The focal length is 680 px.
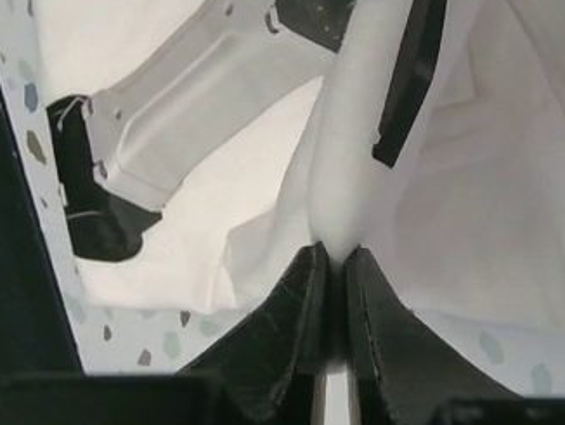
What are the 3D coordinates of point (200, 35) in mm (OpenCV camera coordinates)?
(-26, -57, 218)

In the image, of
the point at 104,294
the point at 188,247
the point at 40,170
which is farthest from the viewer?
the point at 40,170

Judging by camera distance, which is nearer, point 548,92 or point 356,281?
point 356,281

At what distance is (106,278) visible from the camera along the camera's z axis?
270 millimetres

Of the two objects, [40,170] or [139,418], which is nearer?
[139,418]

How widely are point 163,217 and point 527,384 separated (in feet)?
0.446

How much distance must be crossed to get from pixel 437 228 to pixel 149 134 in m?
0.103

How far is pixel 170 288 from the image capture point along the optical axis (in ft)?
0.832

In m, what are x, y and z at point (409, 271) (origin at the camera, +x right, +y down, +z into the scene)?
(0.040, 0.018, 0.212)

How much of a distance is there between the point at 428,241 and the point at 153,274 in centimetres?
10.5

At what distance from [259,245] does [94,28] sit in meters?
0.096

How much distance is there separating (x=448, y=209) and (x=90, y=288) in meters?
0.148

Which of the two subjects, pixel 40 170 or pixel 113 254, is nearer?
pixel 113 254

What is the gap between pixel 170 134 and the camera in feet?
0.771

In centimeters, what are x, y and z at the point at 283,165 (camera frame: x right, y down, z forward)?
(0.1, -1.5, 21.8)

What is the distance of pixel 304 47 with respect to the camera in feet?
0.659

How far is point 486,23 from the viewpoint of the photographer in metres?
0.180

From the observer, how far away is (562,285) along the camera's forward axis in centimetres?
19.1

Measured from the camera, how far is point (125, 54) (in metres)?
0.237

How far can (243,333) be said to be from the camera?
0.097 m

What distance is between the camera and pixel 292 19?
200mm

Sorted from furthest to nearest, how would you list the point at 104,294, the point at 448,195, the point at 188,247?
the point at 104,294
the point at 188,247
the point at 448,195

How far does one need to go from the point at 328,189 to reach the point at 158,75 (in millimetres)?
110
